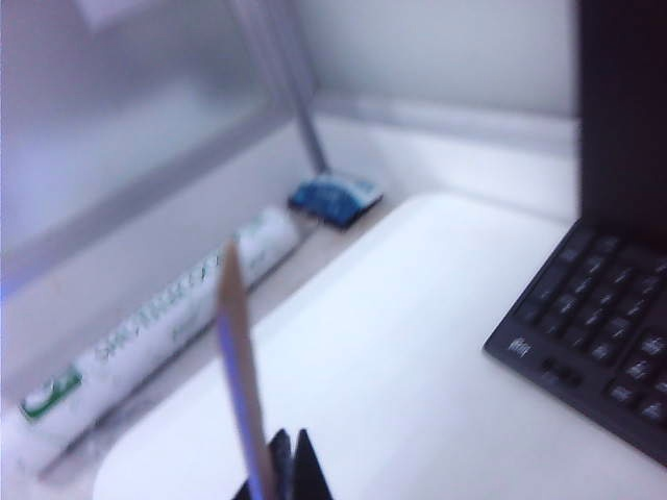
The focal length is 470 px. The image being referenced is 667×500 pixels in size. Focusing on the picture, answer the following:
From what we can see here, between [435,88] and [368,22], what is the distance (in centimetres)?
10.5

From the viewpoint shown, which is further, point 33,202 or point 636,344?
point 33,202

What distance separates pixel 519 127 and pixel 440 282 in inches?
6.51

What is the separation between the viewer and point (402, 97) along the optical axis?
557 millimetres

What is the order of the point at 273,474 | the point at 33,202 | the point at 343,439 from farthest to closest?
the point at 33,202, the point at 343,439, the point at 273,474

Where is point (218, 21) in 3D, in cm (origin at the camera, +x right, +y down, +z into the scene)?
(-15.3, -28.7, 60.1)

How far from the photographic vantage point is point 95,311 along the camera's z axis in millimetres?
580

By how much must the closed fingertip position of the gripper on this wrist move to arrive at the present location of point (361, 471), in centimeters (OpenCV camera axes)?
(2.4, 12.3, 24.5)

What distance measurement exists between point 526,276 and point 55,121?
51.4cm

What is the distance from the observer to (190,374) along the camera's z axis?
1.741 feet

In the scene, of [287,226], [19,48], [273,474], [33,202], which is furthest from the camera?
[287,226]

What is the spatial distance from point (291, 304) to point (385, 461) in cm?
19.7

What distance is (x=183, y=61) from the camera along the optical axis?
58.8 cm

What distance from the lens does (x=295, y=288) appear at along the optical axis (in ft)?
1.963

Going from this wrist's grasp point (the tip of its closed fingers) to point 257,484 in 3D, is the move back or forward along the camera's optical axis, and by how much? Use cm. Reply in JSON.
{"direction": "back", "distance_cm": 1.8}

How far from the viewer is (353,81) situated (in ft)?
1.988

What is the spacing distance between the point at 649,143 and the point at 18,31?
0.558m

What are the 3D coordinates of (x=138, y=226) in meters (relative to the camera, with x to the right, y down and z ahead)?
(-0.248, -0.027, 0.585)

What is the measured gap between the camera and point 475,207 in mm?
532

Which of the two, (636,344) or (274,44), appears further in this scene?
(274,44)

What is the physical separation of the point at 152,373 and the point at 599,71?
1.693 ft

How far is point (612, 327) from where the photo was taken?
33.4cm

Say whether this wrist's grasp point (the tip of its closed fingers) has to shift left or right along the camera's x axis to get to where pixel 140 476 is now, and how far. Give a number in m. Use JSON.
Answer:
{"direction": "left", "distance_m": 0.152}

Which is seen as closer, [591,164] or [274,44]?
[591,164]

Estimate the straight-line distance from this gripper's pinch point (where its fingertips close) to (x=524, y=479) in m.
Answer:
0.271

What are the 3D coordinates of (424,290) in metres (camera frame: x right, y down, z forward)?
(0.082, 0.040, 0.458)

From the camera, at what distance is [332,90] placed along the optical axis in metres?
0.646
